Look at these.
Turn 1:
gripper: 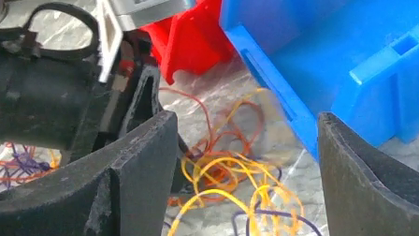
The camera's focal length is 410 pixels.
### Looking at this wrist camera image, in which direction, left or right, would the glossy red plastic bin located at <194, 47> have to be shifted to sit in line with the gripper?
right

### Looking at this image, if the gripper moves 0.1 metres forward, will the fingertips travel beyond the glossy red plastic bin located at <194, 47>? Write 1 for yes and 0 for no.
0

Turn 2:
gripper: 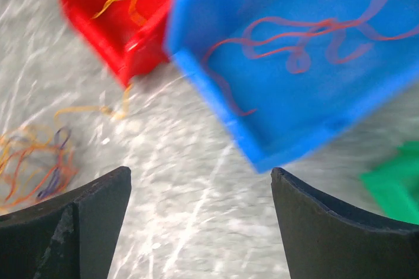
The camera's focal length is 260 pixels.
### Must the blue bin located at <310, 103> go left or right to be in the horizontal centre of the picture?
left

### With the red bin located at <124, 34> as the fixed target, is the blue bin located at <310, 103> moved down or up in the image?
up

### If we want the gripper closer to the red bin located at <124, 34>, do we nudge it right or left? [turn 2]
left

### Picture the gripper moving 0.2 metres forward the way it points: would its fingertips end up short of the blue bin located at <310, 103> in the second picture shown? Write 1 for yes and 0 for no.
0

